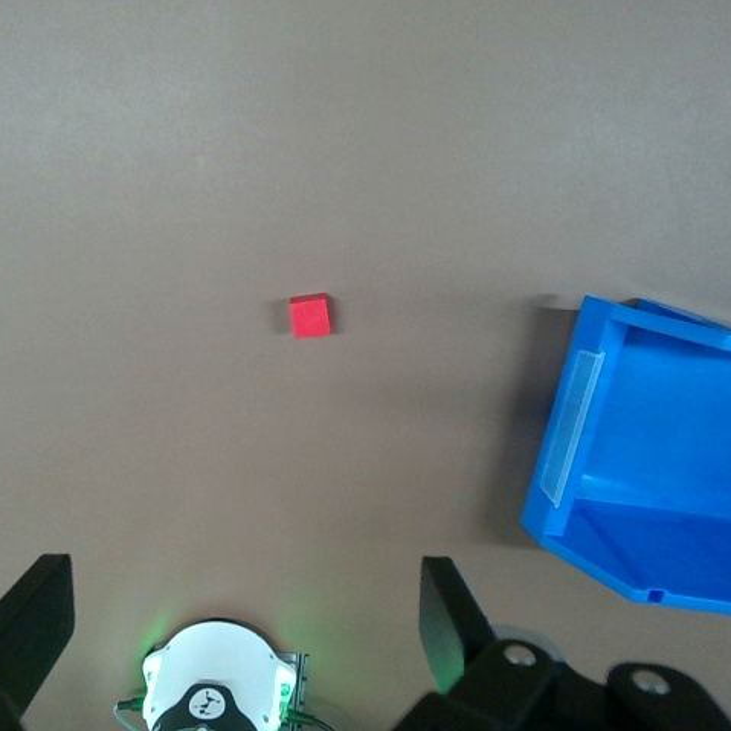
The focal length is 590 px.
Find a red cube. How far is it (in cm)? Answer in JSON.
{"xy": [309, 310], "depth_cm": 56.6}
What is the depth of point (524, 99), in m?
0.53
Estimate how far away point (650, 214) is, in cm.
55.2
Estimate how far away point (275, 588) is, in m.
0.69
